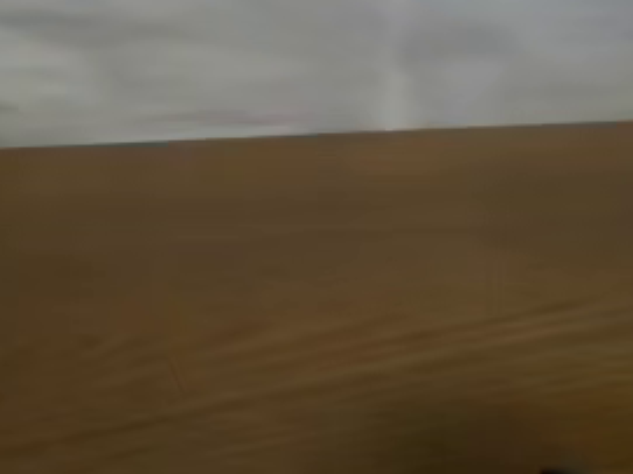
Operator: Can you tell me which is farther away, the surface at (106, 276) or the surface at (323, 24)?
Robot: The surface at (323, 24).
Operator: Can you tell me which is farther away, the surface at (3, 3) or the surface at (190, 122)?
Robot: The surface at (190, 122).
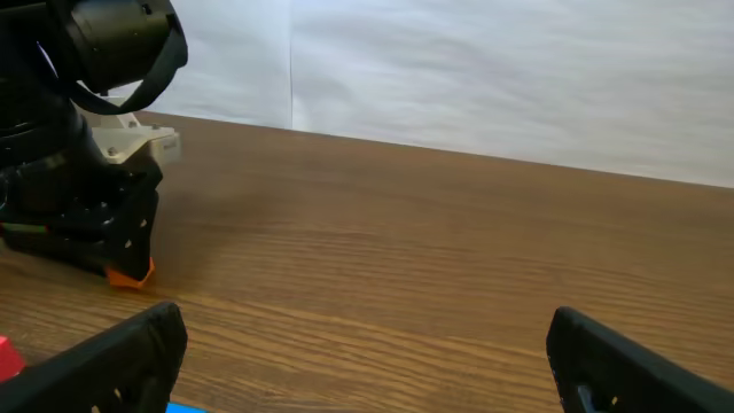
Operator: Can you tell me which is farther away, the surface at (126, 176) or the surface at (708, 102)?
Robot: The surface at (708, 102).
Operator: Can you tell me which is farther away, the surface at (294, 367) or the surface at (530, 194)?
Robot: The surface at (530, 194).
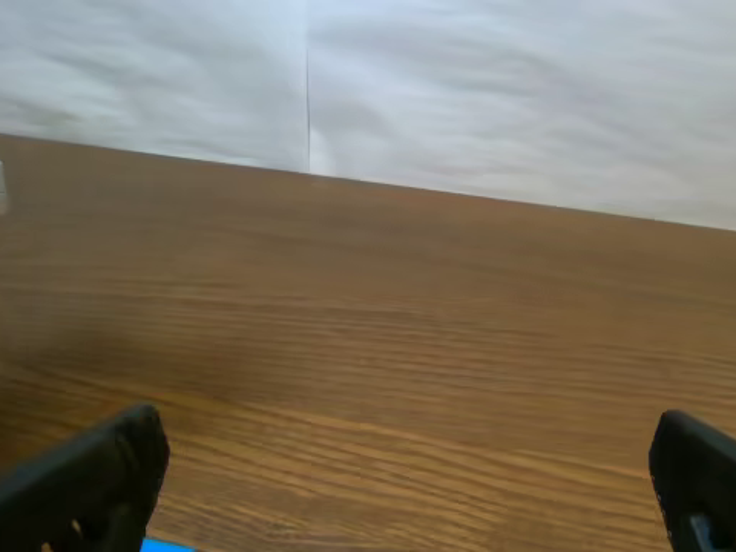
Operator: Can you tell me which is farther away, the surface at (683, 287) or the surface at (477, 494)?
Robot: The surface at (683, 287).
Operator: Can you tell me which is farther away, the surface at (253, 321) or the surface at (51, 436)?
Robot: The surface at (253, 321).
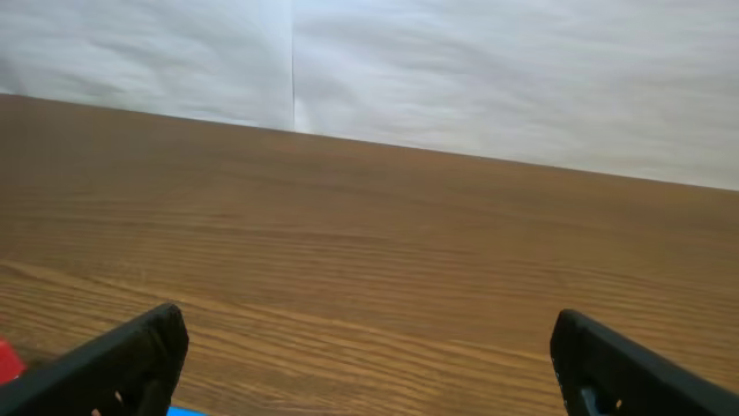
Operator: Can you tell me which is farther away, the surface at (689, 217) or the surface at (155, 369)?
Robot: The surface at (689, 217).
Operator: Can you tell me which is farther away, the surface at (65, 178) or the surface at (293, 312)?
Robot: The surface at (65, 178).
